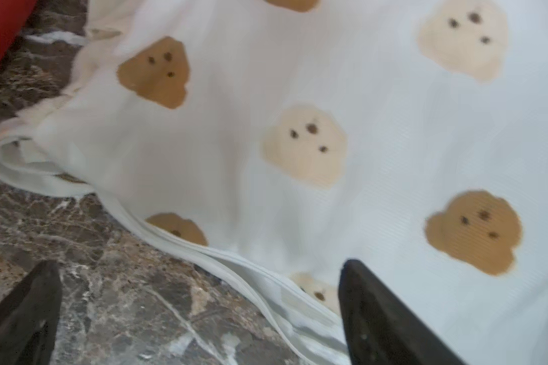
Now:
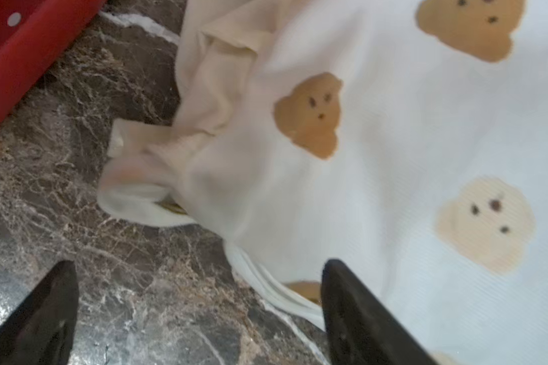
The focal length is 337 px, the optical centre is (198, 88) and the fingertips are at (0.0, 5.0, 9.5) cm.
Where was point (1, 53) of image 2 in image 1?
out of view
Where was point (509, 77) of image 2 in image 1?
[316, 21]
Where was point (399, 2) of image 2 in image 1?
out of view
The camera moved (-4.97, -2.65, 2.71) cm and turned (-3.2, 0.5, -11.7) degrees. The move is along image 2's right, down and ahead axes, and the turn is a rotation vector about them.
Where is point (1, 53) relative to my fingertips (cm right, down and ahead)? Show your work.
Match in image 1: out of view, so can't triangulate
Depth by eye: about 13.8 cm
Right of the camera = (x - centre x) * depth / focal length = (1 - 198) * 13.8 / 337 = -8.1 cm
Down from the camera = (y - centre y) * depth / focal length = (53 - 88) * 13.8 / 337 = -1.4 cm
From the fingertips = (right, down, depth) - fingertips = (-8.1, -1.4, 13.8) - (0.0, 5.0, 9.5) = (-8.1, -6.4, 4.3) cm
Between the fingers? no
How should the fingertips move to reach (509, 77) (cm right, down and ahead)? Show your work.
Match in image 1: (316, 21)
Lens distortion: small
Corrected for the turn = (316, 21) rotated by (3.2, -0.5, 11.7) degrees = (327, 27)
Disparity in x = 327 - 509 = -182 px
Pixels from centre = 327 - 198 = 129 px
Depth = (focal length * move right - pixels from centre * move ahead) / disparity = (337 * (-4.97) - 129 * 2.71) / (-182) = (-1674.89 - 349.59) / (-182) = -2024.48 / (-182) = 11.1 cm
Right of the camera = (x - centre x) * depth / focal length = (509 - 198) * 11.1 / 337 = 10.2 cm
Down from the camera = (y - centre y) * depth / focal length = (77 - 88) * 11.1 / 337 = -0.4 cm
From the fingertips = (right, down, depth) - fingertips = (10.2, -0.4, 11.1) - (0.0, 5.0, 9.5) = (10.2, -5.4, 1.6) cm
Between the fingers? no
